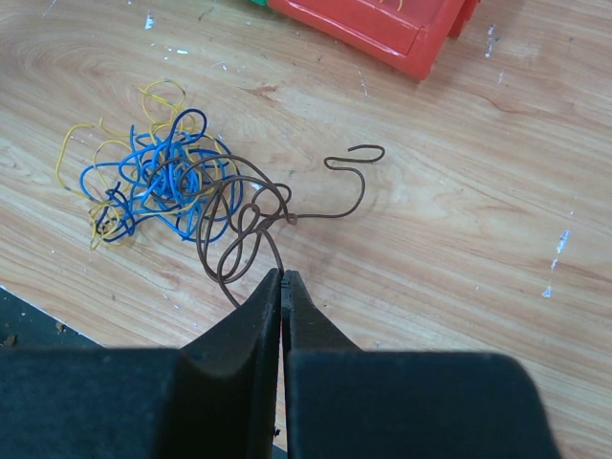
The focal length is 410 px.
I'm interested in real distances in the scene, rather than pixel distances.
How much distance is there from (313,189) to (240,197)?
0.160 ft

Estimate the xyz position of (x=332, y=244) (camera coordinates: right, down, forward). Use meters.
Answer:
(0.017, 0.009, 0.260)

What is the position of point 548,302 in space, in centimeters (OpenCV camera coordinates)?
(13.9, 4.2, 23.6)

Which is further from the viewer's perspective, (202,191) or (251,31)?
(251,31)

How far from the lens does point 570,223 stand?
245mm

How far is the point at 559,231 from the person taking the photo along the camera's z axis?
24.4cm

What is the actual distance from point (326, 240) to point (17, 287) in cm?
21.7

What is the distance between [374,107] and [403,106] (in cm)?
1.9

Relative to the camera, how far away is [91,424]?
0.03 m

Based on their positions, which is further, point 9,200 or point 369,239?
point 9,200

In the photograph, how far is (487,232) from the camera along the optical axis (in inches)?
9.83

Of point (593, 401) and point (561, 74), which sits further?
point (561, 74)

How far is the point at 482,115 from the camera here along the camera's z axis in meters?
0.27

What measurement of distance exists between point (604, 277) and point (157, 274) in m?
0.27

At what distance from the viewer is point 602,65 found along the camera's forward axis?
0.26 m

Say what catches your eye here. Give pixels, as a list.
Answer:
- brown wire (362, 192)

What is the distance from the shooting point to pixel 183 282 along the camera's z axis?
267 mm

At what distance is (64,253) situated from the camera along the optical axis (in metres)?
0.28
